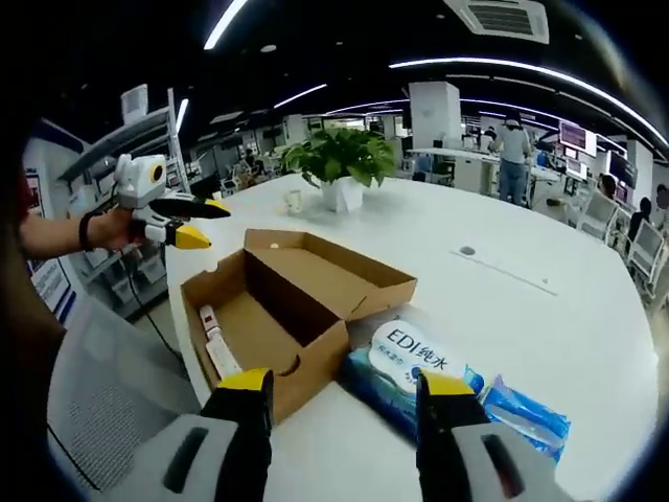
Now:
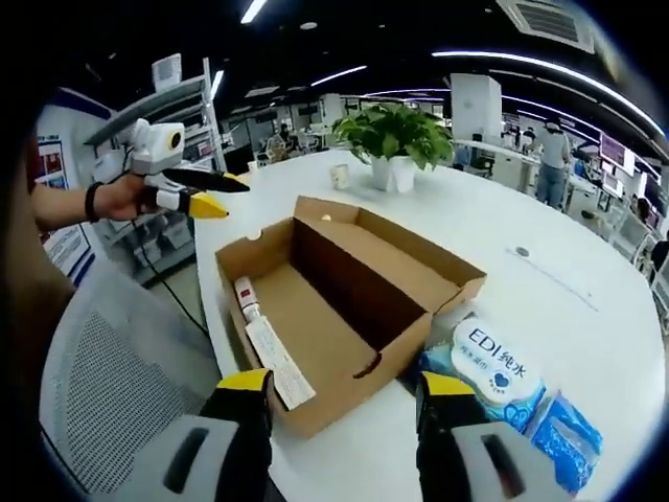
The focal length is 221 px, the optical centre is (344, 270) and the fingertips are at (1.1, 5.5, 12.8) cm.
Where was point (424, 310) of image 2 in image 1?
[339, 318]
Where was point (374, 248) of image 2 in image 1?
[312, 269]
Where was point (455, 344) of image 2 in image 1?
[373, 345]
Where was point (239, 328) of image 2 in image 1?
[201, 350]
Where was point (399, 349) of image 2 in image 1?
[317, 353]
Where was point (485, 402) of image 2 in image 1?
[403, 393]
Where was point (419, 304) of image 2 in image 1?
[335, 314]
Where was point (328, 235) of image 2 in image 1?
[269, 263]
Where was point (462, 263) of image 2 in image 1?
[392, 271]
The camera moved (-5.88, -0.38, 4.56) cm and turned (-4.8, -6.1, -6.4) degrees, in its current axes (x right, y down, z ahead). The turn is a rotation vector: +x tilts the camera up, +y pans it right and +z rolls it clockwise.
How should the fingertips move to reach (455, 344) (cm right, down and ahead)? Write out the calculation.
Match in image 1: (373, 345)
Lens distortion: too large to triangulate
Depth ≈ 18.4 cm
Right of the camera ≈ 10.6 cm
Down from the camera ≈ 7.1 cm
Offset = (right, down, depth) - fingertips = (10.6, 7.1, 18.4) - (1.1, 5.5, 12.8) = (9.5, 1.6, 5.6) cm
Between the fingers? no
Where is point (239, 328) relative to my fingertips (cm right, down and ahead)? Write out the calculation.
Match in image 1: (201, 350)
Lens distortion: too large to triangulate
Depth ≈ 21.4 cm
Right of the camera ≈ -11.3 cm
Down from the camera ≈ 6.3 cm
Offset = (right, down, depth) - fingertips = (-11.3, 6.3, 21.4) - (1.1, 5.5, 12.8) = (-12.4, 0.8, 8.6) cm
Between the fingers? no
